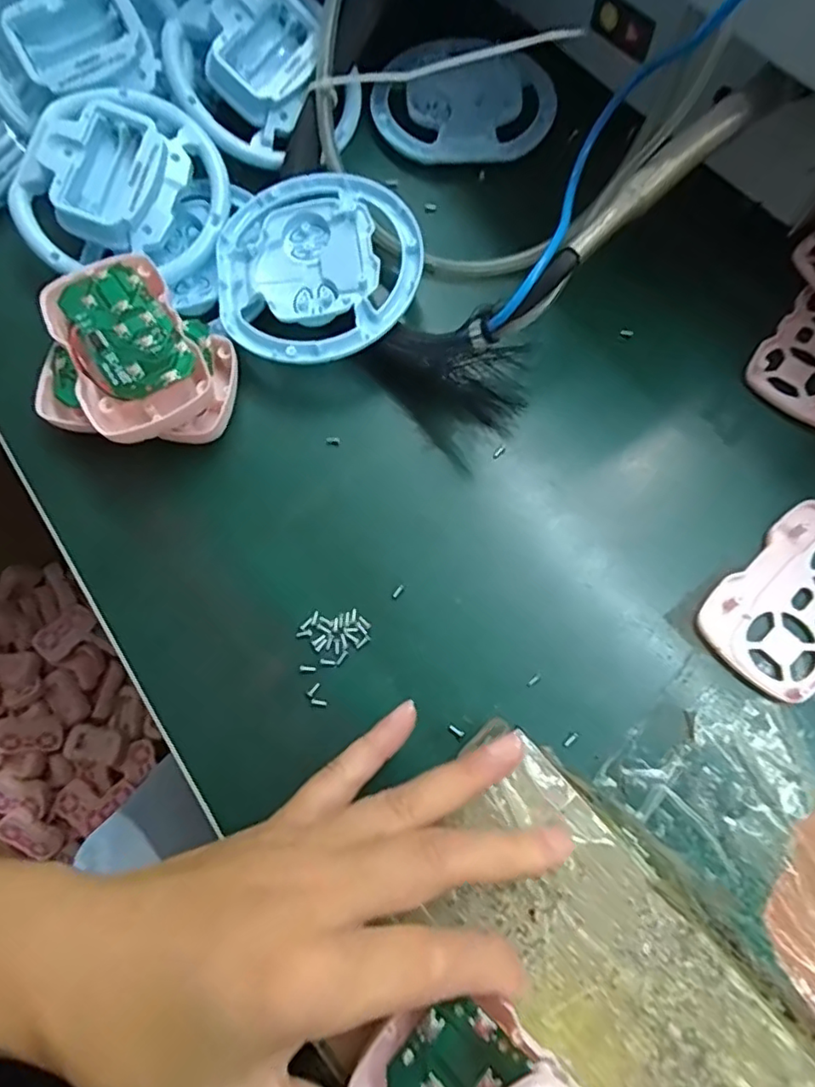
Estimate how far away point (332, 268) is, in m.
0.288
